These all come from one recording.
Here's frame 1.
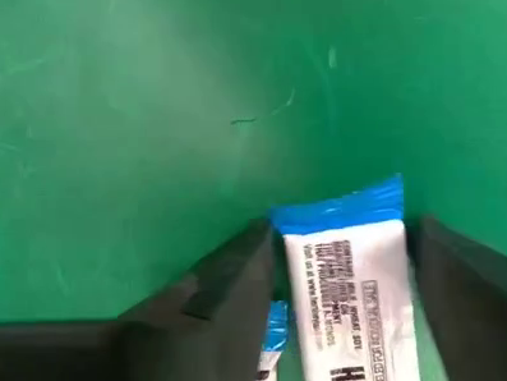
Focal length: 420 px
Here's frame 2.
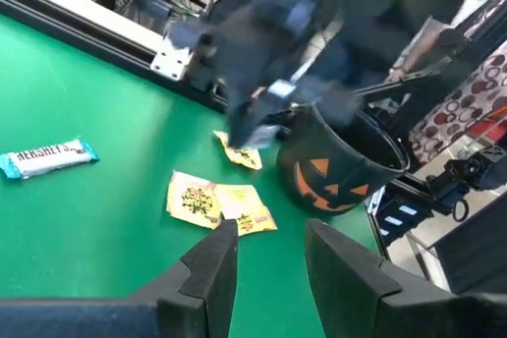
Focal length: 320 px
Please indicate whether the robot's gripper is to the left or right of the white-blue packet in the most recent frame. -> right
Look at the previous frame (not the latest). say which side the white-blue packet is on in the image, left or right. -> right
